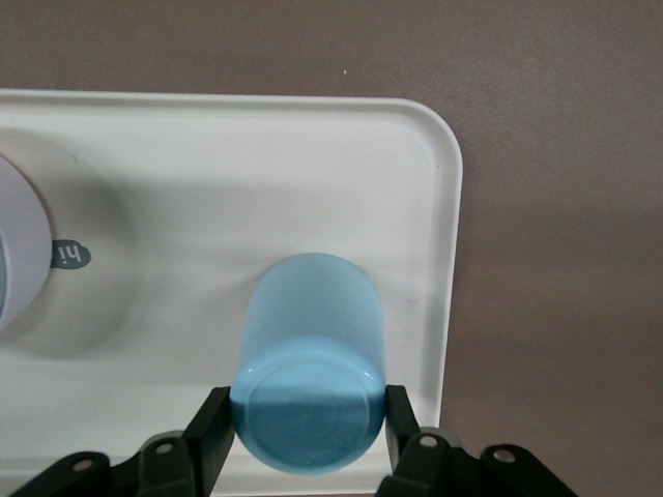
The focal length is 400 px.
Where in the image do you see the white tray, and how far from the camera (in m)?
(435, 185), 0.202 m

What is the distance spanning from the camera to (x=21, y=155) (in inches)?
7.45

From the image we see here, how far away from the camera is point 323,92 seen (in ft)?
0.627

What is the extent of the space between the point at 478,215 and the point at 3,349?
26.1 centimetres

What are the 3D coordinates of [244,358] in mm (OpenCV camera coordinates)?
(-32, 38, 145)

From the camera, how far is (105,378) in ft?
0.722

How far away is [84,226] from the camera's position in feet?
0.652

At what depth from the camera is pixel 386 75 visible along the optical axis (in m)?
0.190

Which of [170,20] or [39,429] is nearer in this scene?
[170,20]

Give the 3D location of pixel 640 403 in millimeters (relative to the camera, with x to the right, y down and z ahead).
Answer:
(185, 91, 241)

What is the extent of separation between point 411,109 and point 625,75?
0.351ft

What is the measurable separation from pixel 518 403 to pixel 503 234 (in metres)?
0.104

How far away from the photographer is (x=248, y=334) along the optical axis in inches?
6.33

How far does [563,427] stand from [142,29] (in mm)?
314

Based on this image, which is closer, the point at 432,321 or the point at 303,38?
the point at 303,38

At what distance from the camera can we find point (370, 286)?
209 mm

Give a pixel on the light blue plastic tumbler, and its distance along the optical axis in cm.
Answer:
(309,366), 13.7 cm

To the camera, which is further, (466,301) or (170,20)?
(466,301)

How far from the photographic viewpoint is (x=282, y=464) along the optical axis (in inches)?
5.63
